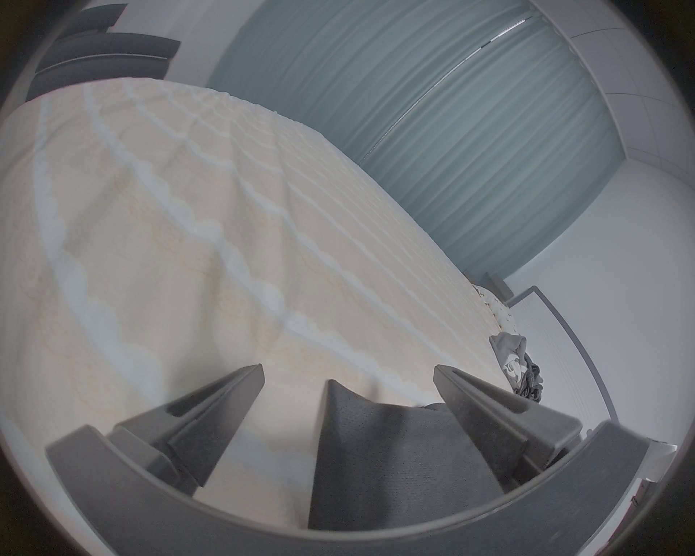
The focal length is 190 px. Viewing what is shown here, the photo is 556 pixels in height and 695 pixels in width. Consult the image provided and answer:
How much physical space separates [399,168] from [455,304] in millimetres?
1135

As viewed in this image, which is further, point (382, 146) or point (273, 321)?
point (382, 146)

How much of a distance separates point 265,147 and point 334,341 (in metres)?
0.287

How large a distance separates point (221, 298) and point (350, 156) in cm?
144.2

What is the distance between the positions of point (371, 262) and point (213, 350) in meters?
0.194

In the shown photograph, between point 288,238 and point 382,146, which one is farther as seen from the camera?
point 382,146

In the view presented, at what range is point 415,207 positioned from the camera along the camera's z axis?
1.337 metres

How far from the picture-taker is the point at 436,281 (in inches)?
17.14

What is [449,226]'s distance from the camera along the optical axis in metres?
1.360

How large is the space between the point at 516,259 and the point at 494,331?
3.845 ft

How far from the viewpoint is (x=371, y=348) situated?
13.8cm

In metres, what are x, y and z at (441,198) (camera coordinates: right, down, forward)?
(0.713, -0.595, 1.259)

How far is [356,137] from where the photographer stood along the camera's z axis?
3.717 ft

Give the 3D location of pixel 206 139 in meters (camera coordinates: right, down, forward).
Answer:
(-0.153, -0.151, 0.145)

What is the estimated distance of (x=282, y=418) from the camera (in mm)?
67

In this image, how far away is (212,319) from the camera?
0.072 metres

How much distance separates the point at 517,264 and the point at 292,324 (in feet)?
6.886

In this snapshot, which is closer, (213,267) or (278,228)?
(213,267)

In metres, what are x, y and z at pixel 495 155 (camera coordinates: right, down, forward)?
(1.079, -0.892, 0.982)

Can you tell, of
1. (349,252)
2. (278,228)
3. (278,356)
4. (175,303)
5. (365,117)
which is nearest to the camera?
(175,303)

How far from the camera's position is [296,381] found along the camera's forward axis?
84mm

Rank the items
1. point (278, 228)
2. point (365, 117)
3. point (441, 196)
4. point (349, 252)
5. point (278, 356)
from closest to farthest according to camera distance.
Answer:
point (278, 356), point (278, 228), point (349, 252), point (365, 117), point (441, 196)

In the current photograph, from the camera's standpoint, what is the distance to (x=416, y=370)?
6.23 inches
